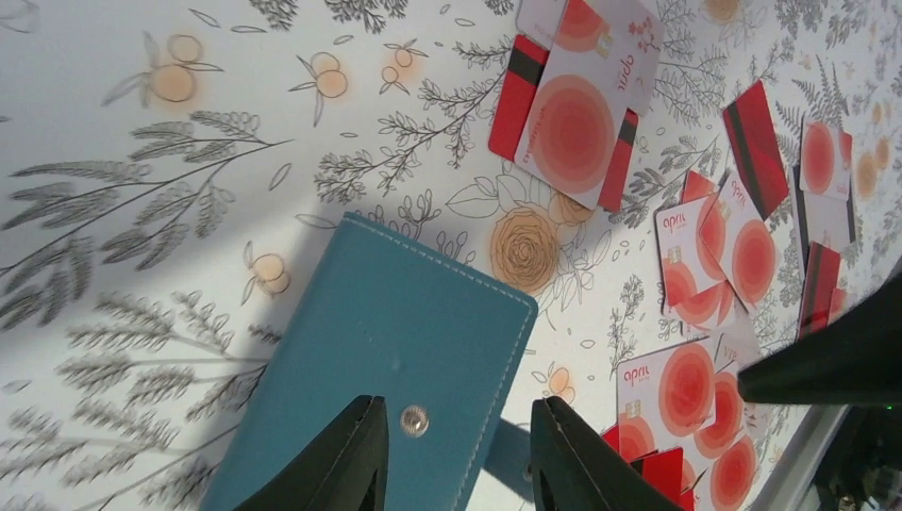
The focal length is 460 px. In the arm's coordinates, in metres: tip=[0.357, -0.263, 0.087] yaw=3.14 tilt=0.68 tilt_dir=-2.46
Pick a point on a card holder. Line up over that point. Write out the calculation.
Card holder: pixel (395, 341)
Where the gripper would land: (365, 361)
Gap right in the image ≈ 0.010 m
Gap up in the image ≈ 0.005 m
Image right, in the arm's axes = (cos(yaw), sin(yaw)) = (cos(3.14), sin(3.14)) = (-1.000, 0.002)
Image up, in the arm's axes = (-sin(yaw), cos(yaw)) = (-0.002, -1.000)
Move = gap right × image right + gap up × image up = 0.010 × (-1.000, 0.002) + 0.005 × (-0.002, -1.000) = (-0.010, -0.005) m
Goal = tip + move = (0.357, -0.263) + (-0.010, -0.005) = (0.347, -0.268) m
Length of the move = √((-0.010)² + (-0.005)²) = 0.011 m
Lined up before the move (within 0.02 m)? 0.011 < 0.02, so yes
